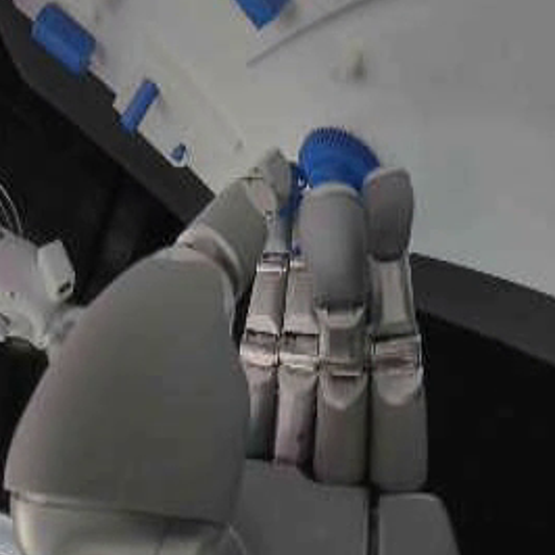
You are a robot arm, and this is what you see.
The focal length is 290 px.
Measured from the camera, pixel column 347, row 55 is 11.4 cm away.
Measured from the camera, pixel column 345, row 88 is 13.6 cm away.
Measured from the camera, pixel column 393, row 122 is 13.6 cm away.
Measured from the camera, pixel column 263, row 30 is 12.3 cm away.
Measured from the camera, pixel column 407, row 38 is 9.7 cm away.
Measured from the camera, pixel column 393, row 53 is 10.6 cm away.
